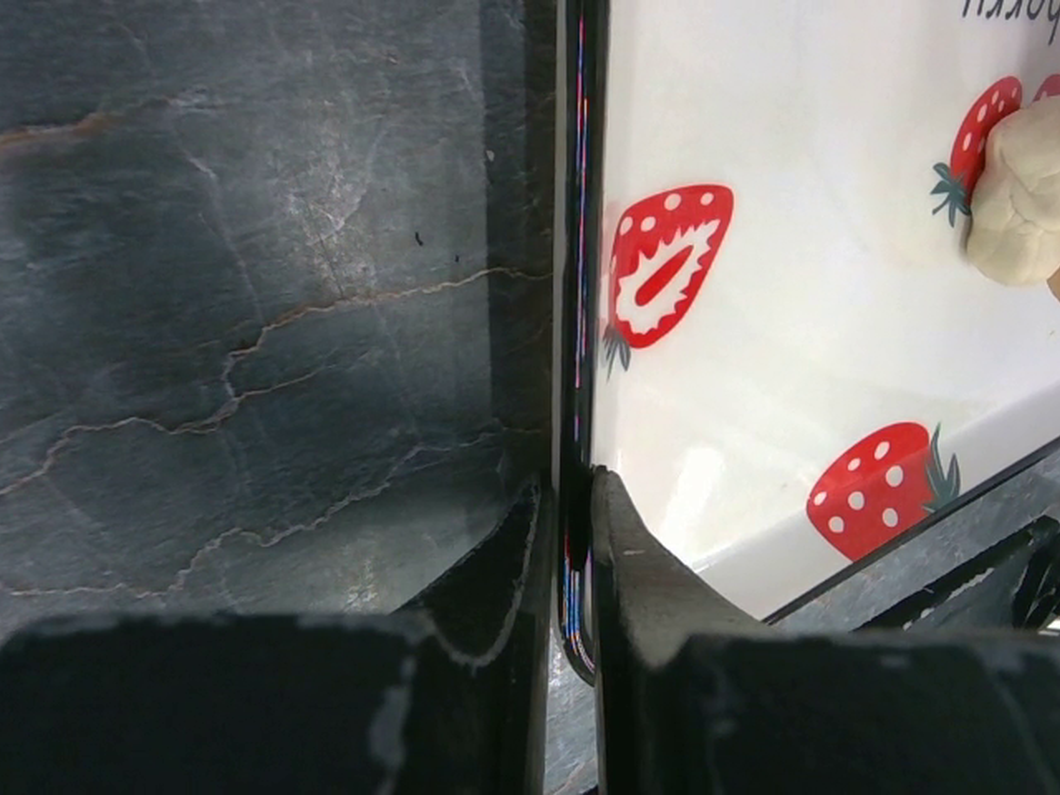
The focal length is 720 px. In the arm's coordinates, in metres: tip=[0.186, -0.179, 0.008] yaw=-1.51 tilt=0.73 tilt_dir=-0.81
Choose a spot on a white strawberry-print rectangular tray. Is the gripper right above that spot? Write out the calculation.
White strawberry-print rectangular tray: pixel (835, 380)
Going straight down, the gripper lands at: (571, 489)
Offset right in the picture ~ 0.092 m
Offset up in the picture ~ 0.000 m
Picture right, in the arm's axes = (cos(yaw), sin(yaw)) = (cos(-1.51), sin(-1.51)) = (0.061, -0.998)
Picture up, in the arm's axes = (-sin(yaw), cos(yaw)) = (0.998, 0.061)
Move = offset right * picture right + offset up * picture up = 0.092 * (0.061, -0.998) + 0.000 * (0.998, 0.061) = (0.006, -0.092) m
Goal = tip + move = (0.186, -0.179) + (0.006, -0.092) = (0.192, -0.271) m
Distance to move = sqrt(0.006**2 + (-0.092)**2) = 0.092 m
Lined up (within 0.02 m)? 0.092 >= 0.02, so no
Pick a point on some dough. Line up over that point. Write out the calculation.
Dough: pixel (1031, 197)
Going straight down, the gripper lands at: (571, 489)
Offset right in the picture ~ 0.139 m
Offset up in the picture ~ 0.049 m
Picture right, in the arm's axes = (cos(yaw), sin(yaw)) = (cos(-1.51), sin(-1.51)) = (0.061, -0.998)
Picture up, in the arm's axes = (-sin(yaw), cos(yaw)) = (0.998, 0.061)
Move = offset right * picture right + offset up * picture up = 0.139 * (0.061, -0.998) + 0.049 * (0.998, 0.061) = (0.057, -0.136) m
Goal = tip + move = (0.186, -0.179) + (0.057, -0.136) = (0.243, -0.315) m
Distance to move = sqrt(0.057**2 + (-0.136)**2) = 0.147 m
Lined up already (within 0.02 m)? 0.147 >= 0.02, so no
